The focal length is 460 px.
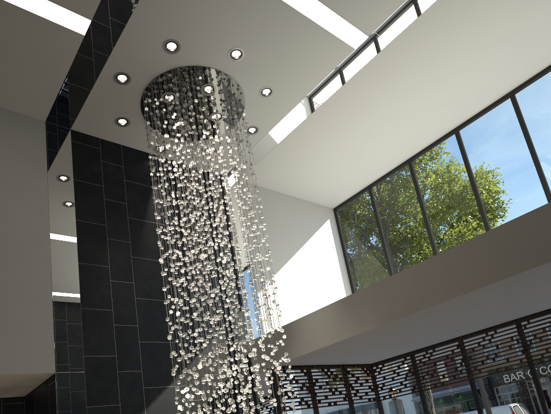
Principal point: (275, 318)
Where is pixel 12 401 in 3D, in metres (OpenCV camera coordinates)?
(-3.22, 1.01, 5.67)

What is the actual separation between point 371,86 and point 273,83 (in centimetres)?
132

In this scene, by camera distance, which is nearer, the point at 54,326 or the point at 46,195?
the point at 54,326

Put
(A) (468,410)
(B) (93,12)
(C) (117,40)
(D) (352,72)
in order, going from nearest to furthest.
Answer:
1. (B) (93,12)
2. (C) (117,40)
3. (D) (352,72)
4. (A) (468,410)

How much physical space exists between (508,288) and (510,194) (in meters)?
2.60

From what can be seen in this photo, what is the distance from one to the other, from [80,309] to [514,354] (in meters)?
5.67

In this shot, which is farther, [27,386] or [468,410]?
[468,410]

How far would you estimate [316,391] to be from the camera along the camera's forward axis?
723cm

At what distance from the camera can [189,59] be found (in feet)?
17.0

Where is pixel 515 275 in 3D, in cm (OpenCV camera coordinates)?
(218, -40, 423)

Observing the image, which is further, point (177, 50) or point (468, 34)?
point (468, 34)

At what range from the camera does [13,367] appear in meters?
4.62

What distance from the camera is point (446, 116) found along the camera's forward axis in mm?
6925

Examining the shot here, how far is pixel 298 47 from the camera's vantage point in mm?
5264

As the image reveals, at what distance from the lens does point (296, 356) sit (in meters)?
6.35

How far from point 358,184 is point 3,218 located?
573 cm

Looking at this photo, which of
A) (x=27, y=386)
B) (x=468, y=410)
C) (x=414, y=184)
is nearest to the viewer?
(x=27, y=386)

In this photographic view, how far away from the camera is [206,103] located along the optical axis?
532cm

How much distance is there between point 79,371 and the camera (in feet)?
16.5

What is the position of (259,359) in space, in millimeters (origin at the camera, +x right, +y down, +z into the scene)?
(-237, 592, 6689)

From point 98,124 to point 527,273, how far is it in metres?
5.25

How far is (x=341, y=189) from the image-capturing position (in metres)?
8.45

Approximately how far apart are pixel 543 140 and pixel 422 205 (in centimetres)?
189
